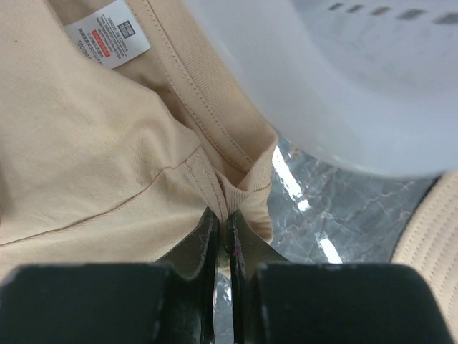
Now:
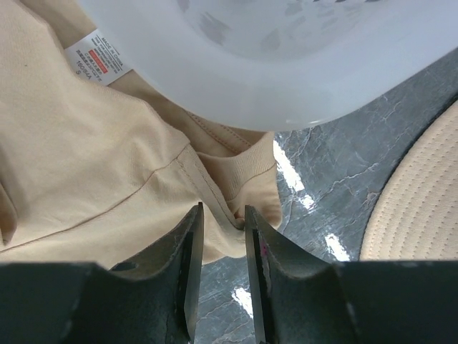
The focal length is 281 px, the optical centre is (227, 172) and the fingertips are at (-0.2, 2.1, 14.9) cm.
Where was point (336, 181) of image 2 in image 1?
[370, 199]
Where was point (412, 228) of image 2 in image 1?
[447, 249]
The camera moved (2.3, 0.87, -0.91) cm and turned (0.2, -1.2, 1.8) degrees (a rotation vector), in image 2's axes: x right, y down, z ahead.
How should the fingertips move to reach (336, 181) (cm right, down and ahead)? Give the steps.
Match in image 1: (370, 199)
Lens distortion: small
Corrected for the turn = (370, 199) rotated by (-0.2, 1.2, -1.8) degrees = (378, 196)
Parallax in x = 378 - 336 = 42 px
Pixels from centre = 378 - 227 = 151 px
Depth = (focal length × move right - pixels from centre × move ahead) / parallax = (281 × 2.3 - 151 × (-0.91)) / 42 = (646.3 - (-137.41)) / 42 = 783.71 / 42 = 18.7 cm
Right of the camera = (x - centre x) × depth / focal length = (336 - 227) × 18.7 / 281 = 7.3 cm
Down from the camera = (y - centre y) × depth / focal length = (181 - 172) × 18.7 / 281 = 0.6 cm
From the fingertips = (right, down, depth) - fingertips = (7.3, 0.6, 18.7) - (-0.2, 2.1, 14.9) = (7.5, -1.5, 3.8) cm
Is that point where the fingertips would close? no
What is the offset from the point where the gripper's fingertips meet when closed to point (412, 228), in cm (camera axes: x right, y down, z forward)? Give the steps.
Match in image 1: (447, 249)
Lens distortion: small
Corrected for the turn = (447, 249) rotated by (-0.2, 1.2, -1.8) degrees = (459, 244)
Parallax in x = 459 - 412 = 47 px
Pixels from centre = 459 - 227 = 232 px
Depth = (focal length × move right - pixels from centre × move ahead) / parallax = (281 × 2.3 - 232 × (-0.91)) / 47 = (646.3 - (-211.12)) / 47 = 857.42 / 47 = 18.2 cm
Right of the camera ≈ 12.2 cm
Down from the camera ≈ 3.6 cm
From the fingertips = (right, down, depth) - fingertips = (12.2, 3.6, 18.2) - (-0.2, 2.1, 14.9) = (12.4, 1.5, 3.3) cm
Is that point where the fingertips would close? no
